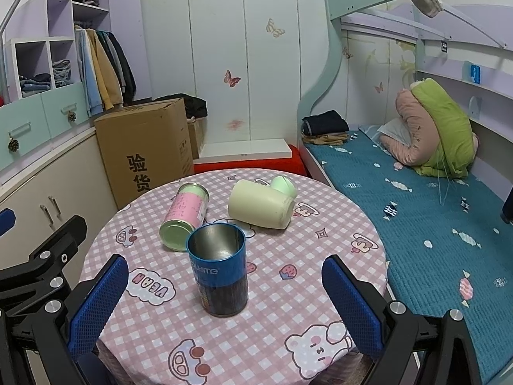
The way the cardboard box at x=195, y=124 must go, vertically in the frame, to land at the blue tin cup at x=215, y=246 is down.
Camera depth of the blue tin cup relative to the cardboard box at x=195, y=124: closer.
